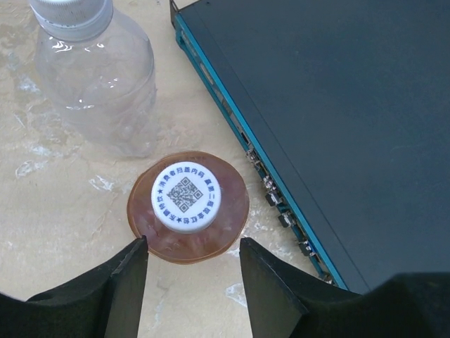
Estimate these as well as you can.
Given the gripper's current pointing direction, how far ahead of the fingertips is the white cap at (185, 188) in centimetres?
1.3 cm.
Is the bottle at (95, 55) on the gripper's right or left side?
Left.
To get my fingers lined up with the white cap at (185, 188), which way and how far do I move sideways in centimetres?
0.3 cm to the left.
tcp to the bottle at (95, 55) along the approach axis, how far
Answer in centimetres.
5.7 cm.
